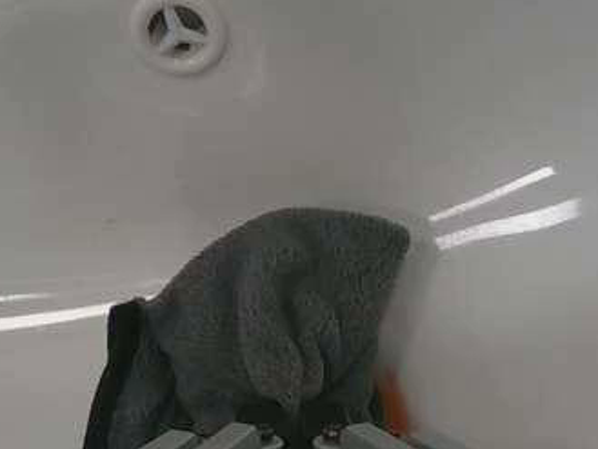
Please tell me the depth of the surface at [62, 169] as seen from the camera. [inches] Roughly is fine. Answer in JSON. -> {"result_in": 10}
What distance separates the surface at [2, 184] from the camera in inches? Roughly is fine. Answer in JSON. -> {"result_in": 10}
In this picture, how far from the camera is the surface at [429, 302] in inches? Roughly is fine. Answer in JSON. -> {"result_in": 9}
Is the surface at [131, 400] further away from the camera than the surface at [175, 111]? Answer in JSON. -> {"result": false}
What's the z-distance of the surface at [497, 409] from the camera in inches? Roughly is fine. Answer in JSON. -> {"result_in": 8}
